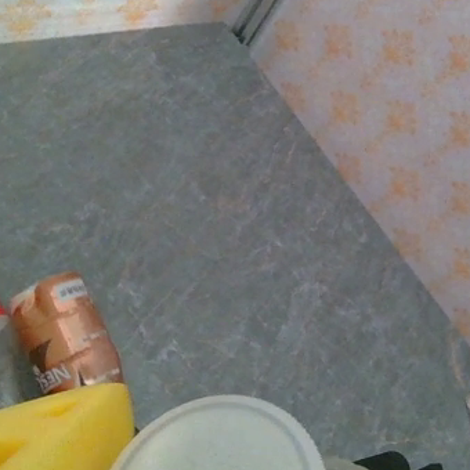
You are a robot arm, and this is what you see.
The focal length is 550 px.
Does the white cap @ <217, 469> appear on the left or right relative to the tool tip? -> left
